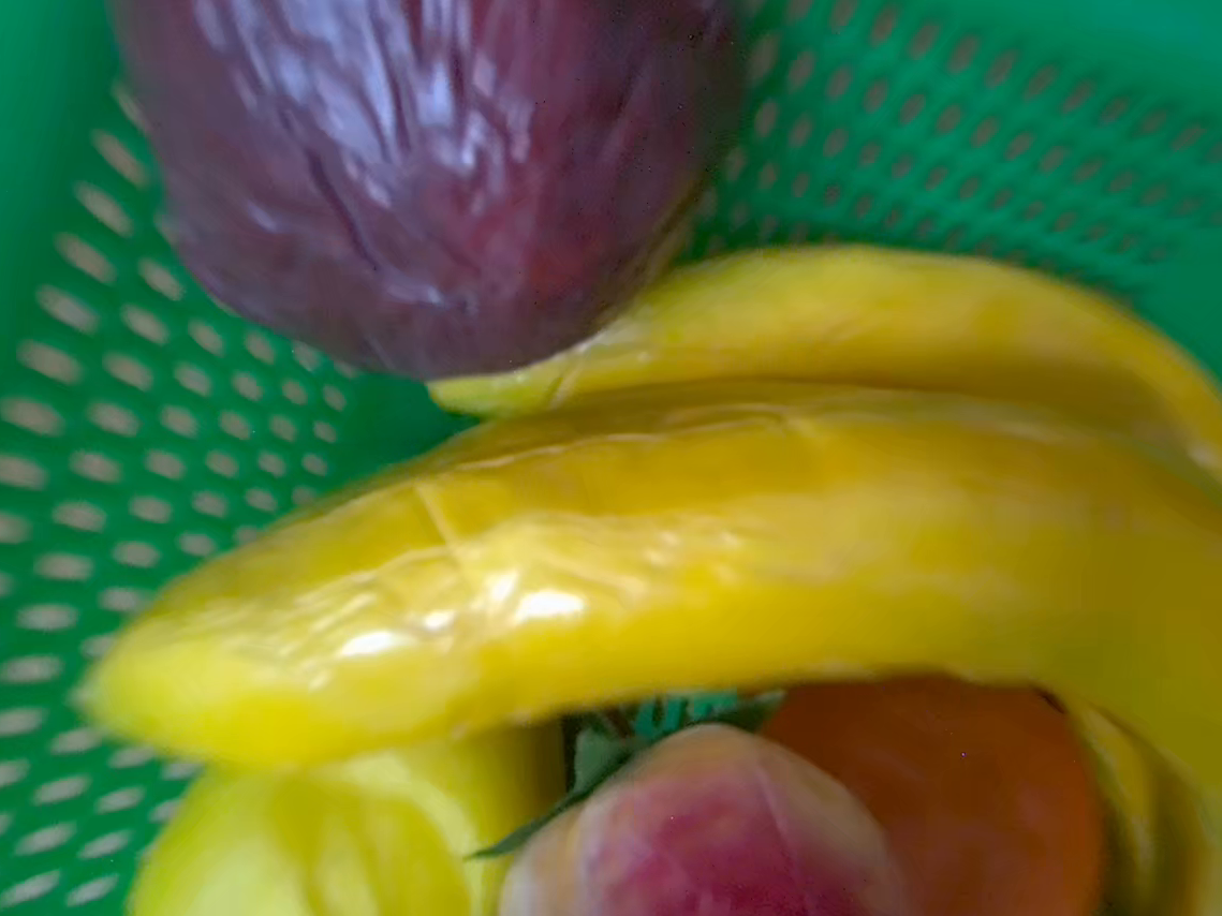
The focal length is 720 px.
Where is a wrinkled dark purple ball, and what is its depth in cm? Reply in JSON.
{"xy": [439, 107], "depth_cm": 7.5}
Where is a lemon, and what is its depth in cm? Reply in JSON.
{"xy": [310, 903], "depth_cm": 11.2}
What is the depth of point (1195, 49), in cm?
11.6
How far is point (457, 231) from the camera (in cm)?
8.1
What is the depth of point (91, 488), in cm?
10.6
